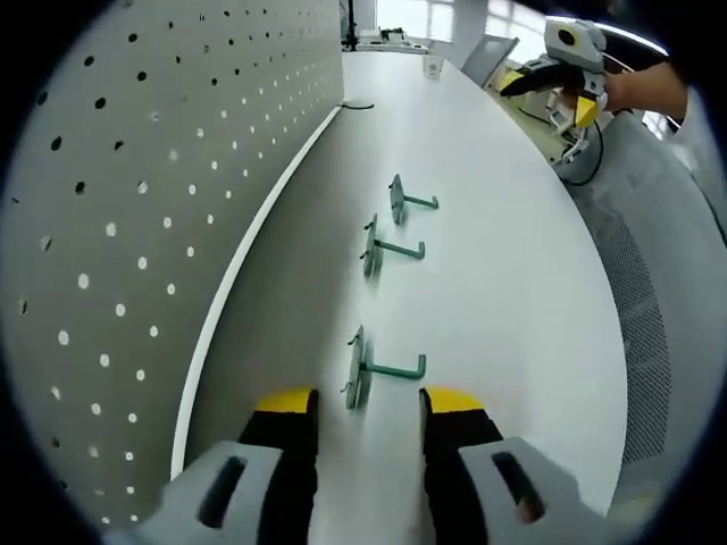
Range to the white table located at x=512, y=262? It's roughly 16.8 centimetres from the lens.
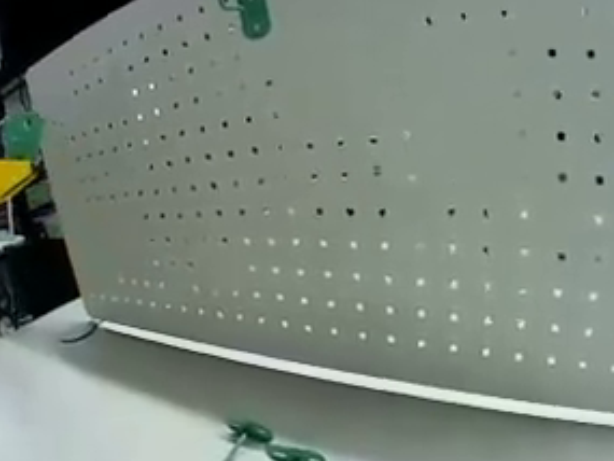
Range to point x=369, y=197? It's roughly 33.0 centimetres from the lens.
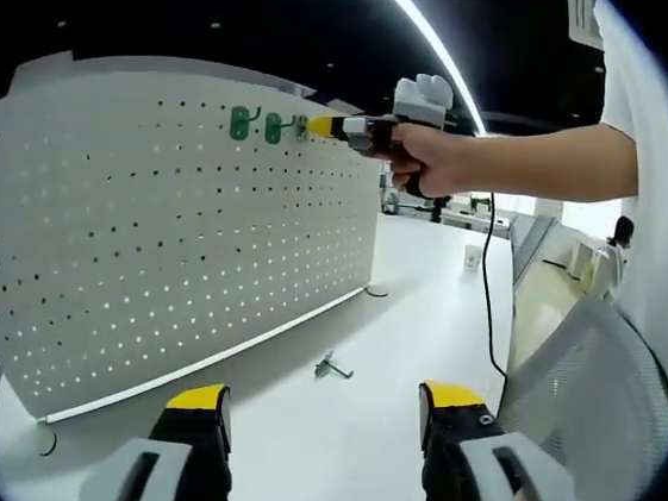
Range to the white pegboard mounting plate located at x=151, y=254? It's roughly 21.8 centimetres from the lens.
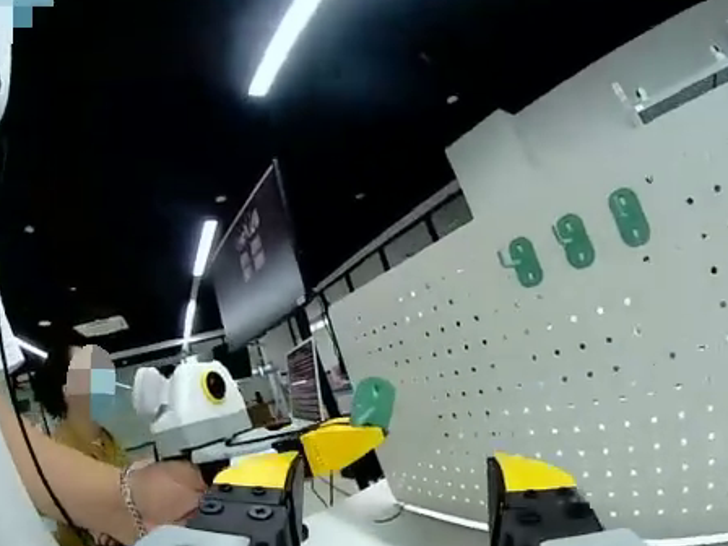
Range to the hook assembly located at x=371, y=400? It's roughly 19.8 centimetres from the lens.
